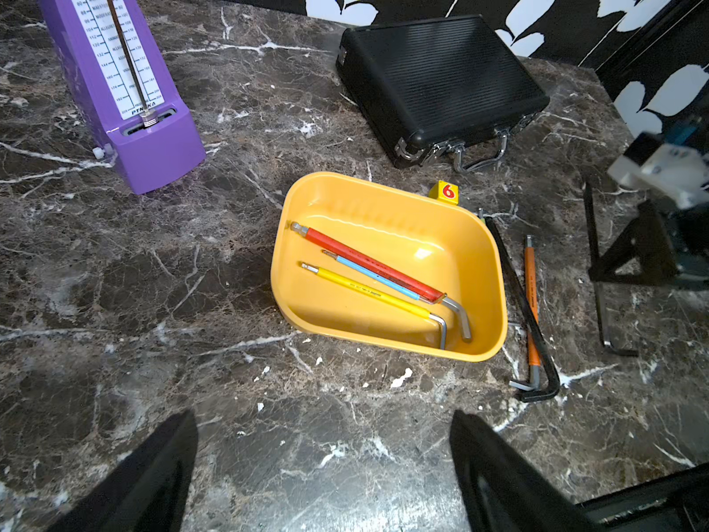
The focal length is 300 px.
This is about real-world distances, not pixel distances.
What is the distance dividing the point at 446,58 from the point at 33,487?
645mm

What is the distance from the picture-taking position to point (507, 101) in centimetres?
46.4

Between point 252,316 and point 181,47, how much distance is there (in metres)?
0.382

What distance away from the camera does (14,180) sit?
0.897ft

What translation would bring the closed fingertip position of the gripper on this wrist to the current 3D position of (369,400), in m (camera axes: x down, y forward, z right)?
(0.080, 0.212, 0.023)

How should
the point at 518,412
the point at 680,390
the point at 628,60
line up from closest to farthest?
the point at 518,412, the point at 680,390, the point at 628,60

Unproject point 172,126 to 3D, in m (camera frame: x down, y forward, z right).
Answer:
(-0.134, 0.286, -0.187)

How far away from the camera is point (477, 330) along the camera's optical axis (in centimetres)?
34.1

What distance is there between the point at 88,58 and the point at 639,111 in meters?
0.991

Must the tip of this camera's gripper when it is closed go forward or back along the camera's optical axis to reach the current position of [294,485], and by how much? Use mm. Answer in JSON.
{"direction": "forward", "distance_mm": 167}

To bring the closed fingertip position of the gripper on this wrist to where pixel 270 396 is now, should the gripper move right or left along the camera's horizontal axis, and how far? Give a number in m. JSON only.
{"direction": "left", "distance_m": 0.073}

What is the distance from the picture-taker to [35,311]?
24.4 centimetres

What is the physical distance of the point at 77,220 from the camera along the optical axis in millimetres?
279

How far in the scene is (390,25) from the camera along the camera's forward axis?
450mm

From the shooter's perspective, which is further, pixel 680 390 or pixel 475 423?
pixel 680 390

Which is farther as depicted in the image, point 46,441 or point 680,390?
point 680,390

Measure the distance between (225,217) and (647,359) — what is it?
0.581 meters

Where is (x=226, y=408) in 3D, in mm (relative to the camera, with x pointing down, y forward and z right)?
(123, 266, -119)

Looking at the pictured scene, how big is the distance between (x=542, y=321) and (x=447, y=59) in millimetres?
378

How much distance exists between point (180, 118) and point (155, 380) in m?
0.241

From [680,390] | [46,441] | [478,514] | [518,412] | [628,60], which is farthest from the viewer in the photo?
[628,60]

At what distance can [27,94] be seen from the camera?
1.006ft

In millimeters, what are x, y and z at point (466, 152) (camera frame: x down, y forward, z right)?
(-170, 489, 176)

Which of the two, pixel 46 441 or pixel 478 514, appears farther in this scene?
pixel 46 441

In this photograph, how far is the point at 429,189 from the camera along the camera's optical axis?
0.437 metres

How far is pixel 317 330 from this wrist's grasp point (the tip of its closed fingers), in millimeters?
164

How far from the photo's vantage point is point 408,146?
0.394 metres
